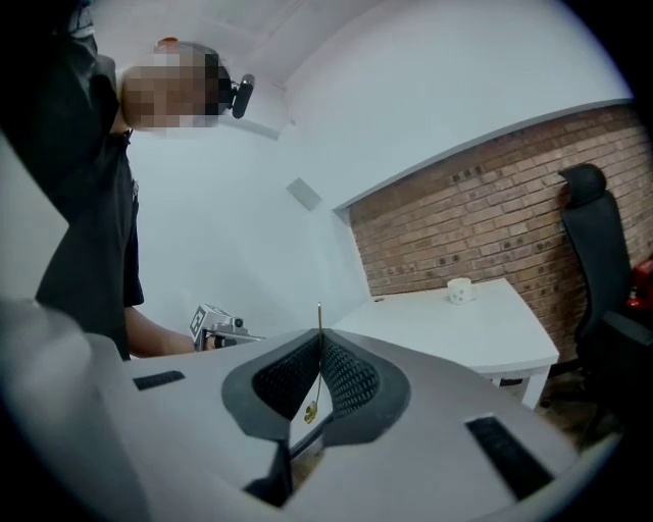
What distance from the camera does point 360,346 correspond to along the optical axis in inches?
3.20

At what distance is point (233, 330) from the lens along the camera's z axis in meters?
0.253

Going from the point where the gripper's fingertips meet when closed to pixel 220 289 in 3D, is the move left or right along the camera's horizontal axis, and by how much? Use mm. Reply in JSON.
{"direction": "left", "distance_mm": 456}

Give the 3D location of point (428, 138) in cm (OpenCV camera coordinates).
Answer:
(50.8, -59.1, 55.8)

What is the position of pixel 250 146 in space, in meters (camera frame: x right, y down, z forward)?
(-0.504, -0.762, 0.855)

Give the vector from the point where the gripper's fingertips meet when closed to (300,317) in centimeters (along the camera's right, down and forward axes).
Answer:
(-12.8, 27.9, 71.6)

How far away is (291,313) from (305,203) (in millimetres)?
733

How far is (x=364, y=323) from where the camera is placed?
711 mm

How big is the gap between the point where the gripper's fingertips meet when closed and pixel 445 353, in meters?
0.448

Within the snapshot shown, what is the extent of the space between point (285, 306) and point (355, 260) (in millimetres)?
570

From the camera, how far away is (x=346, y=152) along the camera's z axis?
2.853 ft

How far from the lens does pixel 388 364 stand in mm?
62

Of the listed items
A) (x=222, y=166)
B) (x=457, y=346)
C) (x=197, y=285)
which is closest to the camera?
(x=457, y=346)

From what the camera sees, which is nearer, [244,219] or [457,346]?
[457,346]

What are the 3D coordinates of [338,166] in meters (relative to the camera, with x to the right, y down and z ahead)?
(0.090, -0.605, 0.930)

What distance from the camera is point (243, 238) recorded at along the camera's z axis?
0.729 m

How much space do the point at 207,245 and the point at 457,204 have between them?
125.8 cm

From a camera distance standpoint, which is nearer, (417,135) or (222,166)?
(417,135)

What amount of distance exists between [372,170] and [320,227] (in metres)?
0.486

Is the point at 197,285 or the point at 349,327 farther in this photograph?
the point at 349,327

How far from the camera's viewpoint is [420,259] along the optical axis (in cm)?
82.8

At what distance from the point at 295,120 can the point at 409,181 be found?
44.84 inches

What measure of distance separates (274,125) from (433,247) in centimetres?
145.1

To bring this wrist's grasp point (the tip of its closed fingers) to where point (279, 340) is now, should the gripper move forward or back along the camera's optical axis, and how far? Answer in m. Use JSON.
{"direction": "back", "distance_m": 0.020}

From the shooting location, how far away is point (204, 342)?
219 mm

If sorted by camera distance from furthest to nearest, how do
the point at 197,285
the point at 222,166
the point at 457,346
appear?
the point at 222,166, the point at 197,285, the point at 457,346

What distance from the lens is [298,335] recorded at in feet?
0.313
